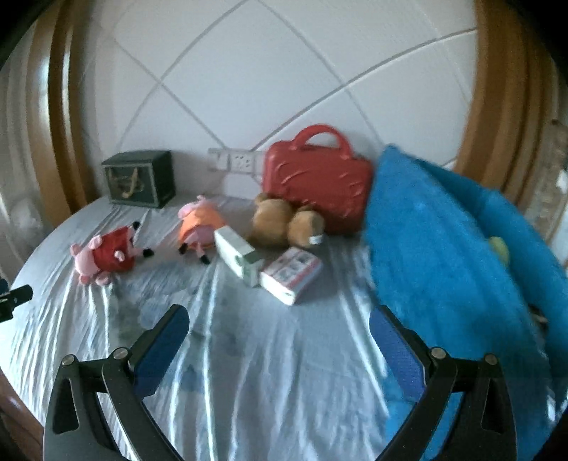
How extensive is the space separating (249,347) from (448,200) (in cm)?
40.5

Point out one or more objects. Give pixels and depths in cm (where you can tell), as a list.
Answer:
- dark green box (140, 184): 62.1 cm
- brown bear plush (284, 222): 53.8 cm
- red toy case (316, 181): 54.4 cm
- red dress (107, 257)
- blue fuzzy basket (454, 255)
- grey cloth-covered table (266, 355): 35.0 cm

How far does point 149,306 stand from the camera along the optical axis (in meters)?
0.393

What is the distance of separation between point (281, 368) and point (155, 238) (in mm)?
485

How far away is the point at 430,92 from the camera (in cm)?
44.0

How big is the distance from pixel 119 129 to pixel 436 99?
3.681 ft

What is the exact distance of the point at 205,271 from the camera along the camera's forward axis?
0.494 meters

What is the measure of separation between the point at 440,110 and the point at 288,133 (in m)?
0.517

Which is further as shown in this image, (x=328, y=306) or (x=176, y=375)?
(x=328, y=306)

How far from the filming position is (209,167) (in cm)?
70.0

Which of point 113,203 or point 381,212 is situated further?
point 113,203

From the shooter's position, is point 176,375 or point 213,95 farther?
point 213,95

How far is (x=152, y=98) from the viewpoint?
52.8 centimetres

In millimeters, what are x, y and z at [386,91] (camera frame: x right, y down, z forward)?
(332, -476, 503)

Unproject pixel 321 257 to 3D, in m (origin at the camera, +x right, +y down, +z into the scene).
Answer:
(0.107, 0.038, 0.566)

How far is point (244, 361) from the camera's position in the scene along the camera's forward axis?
33.6 cm

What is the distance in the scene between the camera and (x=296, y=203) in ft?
1.913

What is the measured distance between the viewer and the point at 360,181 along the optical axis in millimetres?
531
